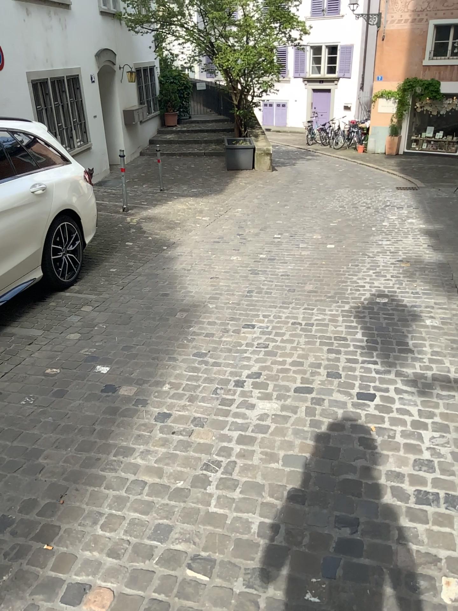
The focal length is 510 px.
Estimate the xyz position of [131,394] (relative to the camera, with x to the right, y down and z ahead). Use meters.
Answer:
(-0.55, 0.54, 2.88)

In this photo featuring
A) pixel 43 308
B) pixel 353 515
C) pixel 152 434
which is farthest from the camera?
pixel 43 308

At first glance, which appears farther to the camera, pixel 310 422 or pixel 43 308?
pixel 43 308

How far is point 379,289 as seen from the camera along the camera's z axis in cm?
431

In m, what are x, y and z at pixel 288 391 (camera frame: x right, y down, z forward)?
(0.34, 0.52, 2.85)

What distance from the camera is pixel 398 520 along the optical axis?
194 cm

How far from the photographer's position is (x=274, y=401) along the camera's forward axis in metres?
2.76

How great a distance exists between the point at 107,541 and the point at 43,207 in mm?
2885

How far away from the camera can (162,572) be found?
1.75m

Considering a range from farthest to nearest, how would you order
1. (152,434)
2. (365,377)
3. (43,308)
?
(43,308)
(365,377)
(152,434)

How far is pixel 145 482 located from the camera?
219cm

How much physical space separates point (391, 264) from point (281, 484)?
3275 mm

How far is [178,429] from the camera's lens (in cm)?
255

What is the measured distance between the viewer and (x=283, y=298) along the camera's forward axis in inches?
165

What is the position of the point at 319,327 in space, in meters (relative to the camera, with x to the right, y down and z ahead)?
(0.66, 0.20, 3.62)

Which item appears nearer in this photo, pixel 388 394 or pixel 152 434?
pixel 152 434

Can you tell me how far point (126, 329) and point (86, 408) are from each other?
1.02 metres

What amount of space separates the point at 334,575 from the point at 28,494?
1.28 metres

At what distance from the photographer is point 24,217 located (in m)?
3.80

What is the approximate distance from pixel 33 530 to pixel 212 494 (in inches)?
28.0

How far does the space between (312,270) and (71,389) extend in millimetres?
2702

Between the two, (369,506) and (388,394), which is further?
(388,394)

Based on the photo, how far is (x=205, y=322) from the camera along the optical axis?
378 cm
